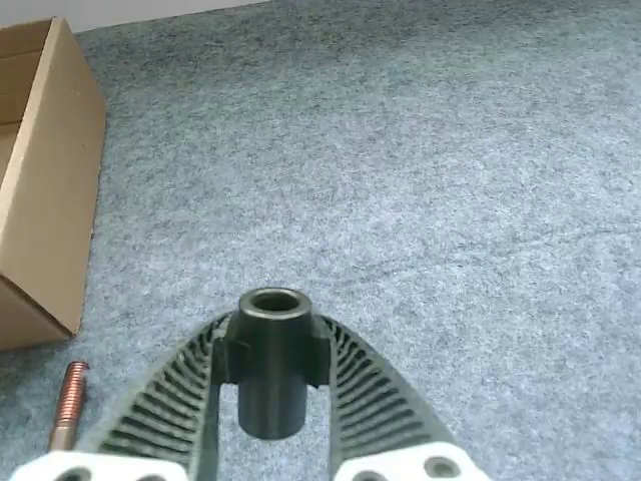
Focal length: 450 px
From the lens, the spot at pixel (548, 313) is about 0.21 m away.
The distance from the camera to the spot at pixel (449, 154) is 0.27 m.
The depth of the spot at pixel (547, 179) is 0.26 m.
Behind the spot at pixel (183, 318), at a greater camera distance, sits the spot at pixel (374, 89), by 0.09 m.
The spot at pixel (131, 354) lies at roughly 0.21 m from the camera.
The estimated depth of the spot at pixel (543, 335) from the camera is 0.20 m.
